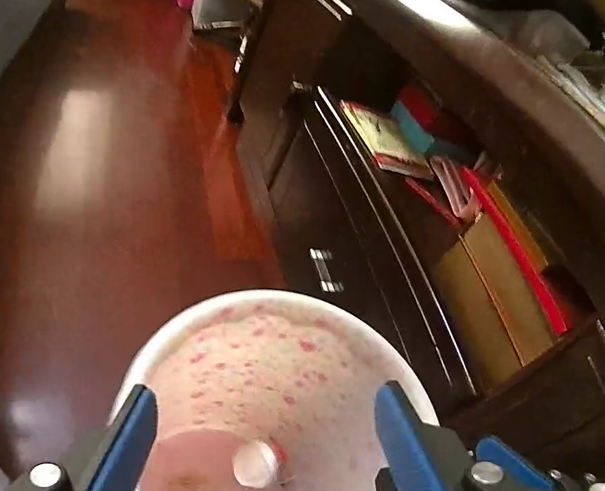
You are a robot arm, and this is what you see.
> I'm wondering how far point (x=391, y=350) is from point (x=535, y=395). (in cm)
16.6
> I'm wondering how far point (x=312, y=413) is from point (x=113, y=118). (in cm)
100.2
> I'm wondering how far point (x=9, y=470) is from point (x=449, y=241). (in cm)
71.8
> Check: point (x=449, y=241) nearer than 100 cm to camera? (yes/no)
Yes.
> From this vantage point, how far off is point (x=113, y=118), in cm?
105.0
